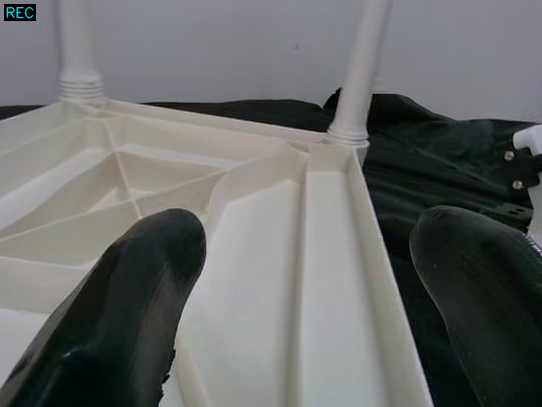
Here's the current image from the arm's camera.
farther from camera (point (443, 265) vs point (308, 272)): point (308, 272)
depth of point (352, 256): 0.231 m
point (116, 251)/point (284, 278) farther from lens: point (284, 278)
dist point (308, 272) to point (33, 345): 0.162 m
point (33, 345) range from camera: 0.062 m
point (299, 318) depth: 0.182 m
